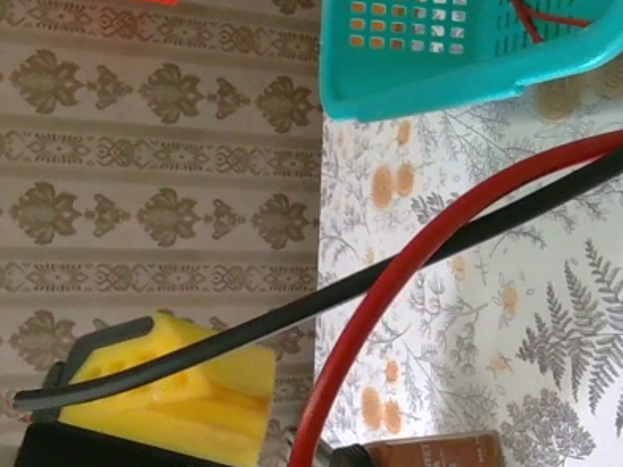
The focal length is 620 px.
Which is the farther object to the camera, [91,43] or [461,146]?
[91,43]

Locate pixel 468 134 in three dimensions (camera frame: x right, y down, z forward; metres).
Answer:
(0.109, -0.069, 0.444)

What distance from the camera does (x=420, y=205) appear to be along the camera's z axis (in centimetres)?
50.0

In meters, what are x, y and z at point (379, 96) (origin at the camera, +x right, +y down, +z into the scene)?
(0.036, -0.074, 0.341)

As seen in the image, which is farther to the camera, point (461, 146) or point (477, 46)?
point (461, 146)

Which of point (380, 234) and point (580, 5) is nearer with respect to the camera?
point (580, 5)

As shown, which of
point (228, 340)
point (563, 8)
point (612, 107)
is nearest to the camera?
point (228, 340)

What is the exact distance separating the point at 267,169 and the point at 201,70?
13.7 cm

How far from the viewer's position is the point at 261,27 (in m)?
0.748

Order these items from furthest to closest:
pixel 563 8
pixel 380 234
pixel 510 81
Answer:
pixel 380 234
pixel 563 8
pixel 510 81

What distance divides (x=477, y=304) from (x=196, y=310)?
0.397m

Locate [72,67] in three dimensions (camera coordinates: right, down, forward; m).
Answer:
(-0.260, -0.180, 0.673)

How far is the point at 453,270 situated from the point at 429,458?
0.139 meters

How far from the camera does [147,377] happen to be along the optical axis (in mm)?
118

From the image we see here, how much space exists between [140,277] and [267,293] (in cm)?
15.5

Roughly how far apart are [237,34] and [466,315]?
1.517 feet

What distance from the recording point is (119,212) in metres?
0.695

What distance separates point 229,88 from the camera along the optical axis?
737 mm

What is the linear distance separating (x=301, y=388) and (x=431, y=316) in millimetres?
345

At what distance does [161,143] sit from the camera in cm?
71.1

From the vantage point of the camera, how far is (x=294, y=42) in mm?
765

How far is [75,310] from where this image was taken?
68.0cm

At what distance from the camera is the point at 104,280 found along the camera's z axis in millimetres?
691
